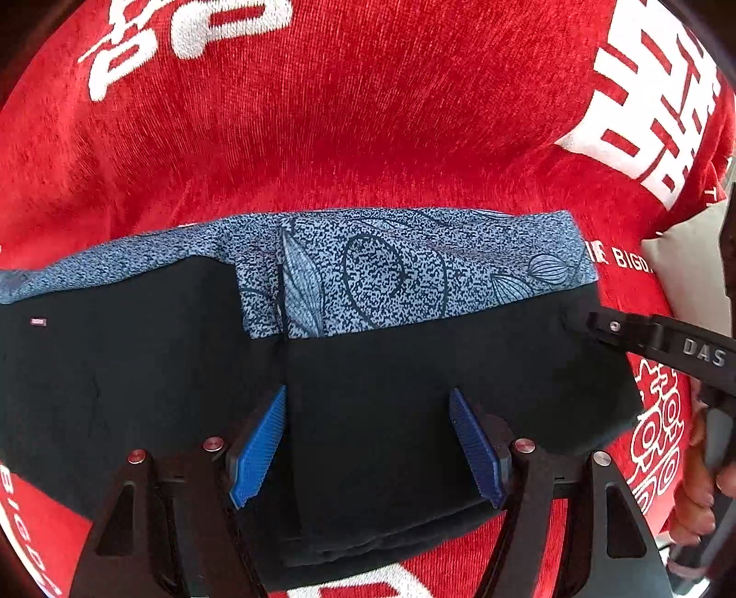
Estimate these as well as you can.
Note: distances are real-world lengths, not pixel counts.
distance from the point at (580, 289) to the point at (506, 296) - 2.4in
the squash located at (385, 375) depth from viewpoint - squash not found
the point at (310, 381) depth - 4.4in
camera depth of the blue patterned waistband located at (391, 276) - 4.8in
